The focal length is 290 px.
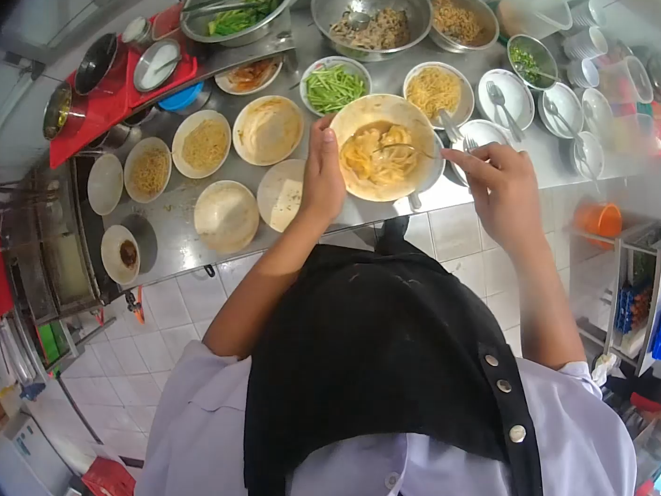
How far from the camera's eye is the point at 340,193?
0.386 m

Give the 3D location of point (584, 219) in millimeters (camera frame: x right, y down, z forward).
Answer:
(1734, -223, 1415)

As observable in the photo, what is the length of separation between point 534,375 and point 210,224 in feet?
2.128

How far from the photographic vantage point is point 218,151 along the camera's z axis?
0.587 meters

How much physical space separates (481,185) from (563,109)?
2.081ft

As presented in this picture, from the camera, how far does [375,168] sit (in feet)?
1.355

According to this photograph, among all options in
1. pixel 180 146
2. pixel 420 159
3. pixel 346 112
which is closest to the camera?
pixel 346 112

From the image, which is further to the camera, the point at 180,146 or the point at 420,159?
the point at 180,146

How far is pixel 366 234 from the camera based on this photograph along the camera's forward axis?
1475 millimetres

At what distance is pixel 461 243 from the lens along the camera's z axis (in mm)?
1492

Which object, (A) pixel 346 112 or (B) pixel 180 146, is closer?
(A) pixel 346 112

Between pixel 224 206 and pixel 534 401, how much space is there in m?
0.655

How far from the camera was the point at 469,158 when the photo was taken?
0.297 metres

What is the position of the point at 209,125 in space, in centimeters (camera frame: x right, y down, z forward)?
(-28.8, -27.7, 58.2)

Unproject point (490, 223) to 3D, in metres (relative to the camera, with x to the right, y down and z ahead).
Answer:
(0.195, -0.032, 0.316)

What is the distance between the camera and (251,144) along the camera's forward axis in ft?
1.983

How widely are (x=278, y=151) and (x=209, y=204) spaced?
0.194m

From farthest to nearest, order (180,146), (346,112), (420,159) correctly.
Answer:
1. (180,146)
2. (420,159)
3. (346,112)

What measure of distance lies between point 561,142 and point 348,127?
668 mm

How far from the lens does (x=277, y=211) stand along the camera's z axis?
638 mm

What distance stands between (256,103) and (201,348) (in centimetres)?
49.1

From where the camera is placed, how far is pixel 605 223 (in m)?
1.207
